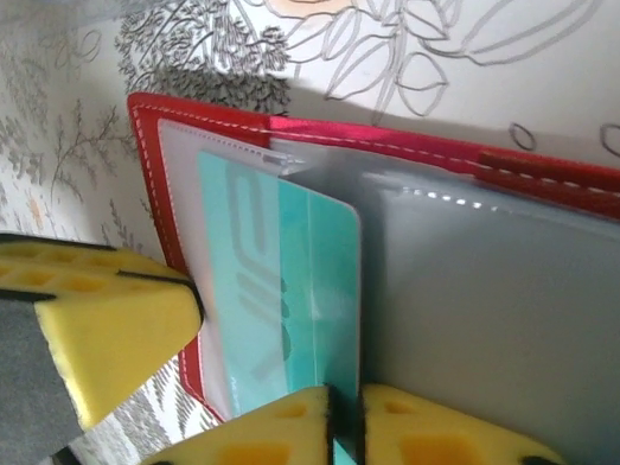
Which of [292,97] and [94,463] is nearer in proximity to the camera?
[292,97]

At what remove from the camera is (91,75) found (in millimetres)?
168

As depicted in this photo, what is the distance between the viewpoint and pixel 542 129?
6.2 cm

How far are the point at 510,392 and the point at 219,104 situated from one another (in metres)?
0.091

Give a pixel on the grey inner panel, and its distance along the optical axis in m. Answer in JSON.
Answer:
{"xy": [526, 336], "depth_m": 0.061}

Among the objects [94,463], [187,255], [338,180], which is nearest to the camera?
[338,180]

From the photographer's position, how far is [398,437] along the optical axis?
2.69 inches

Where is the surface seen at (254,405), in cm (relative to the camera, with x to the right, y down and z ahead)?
(-1.5, 4.5, 12.3)

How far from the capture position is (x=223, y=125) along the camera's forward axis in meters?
0.103

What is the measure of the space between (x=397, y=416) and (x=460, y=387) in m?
0.011

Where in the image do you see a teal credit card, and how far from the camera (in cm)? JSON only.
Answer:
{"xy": [276, 288], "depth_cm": 9.7}

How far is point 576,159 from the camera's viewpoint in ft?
0.196

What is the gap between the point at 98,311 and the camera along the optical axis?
0.117 metres

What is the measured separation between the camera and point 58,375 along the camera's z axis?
115 mm

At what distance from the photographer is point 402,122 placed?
79 millimetres

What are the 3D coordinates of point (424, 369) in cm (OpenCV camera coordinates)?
(1.9, 2.3, 7.5)

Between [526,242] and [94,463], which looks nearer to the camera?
[526,242]

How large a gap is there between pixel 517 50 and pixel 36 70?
216 mm

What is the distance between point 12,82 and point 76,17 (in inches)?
4.05
